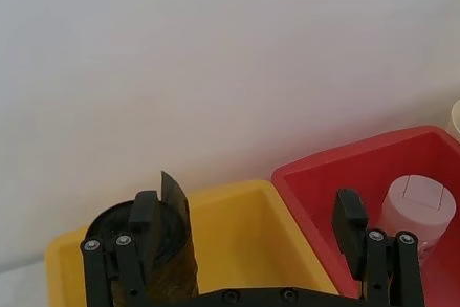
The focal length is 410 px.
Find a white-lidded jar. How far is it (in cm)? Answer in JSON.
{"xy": [419, 205], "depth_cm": 31.7}
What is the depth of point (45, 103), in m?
0.274
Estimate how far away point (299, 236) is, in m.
0.320
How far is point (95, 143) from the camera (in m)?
0.309
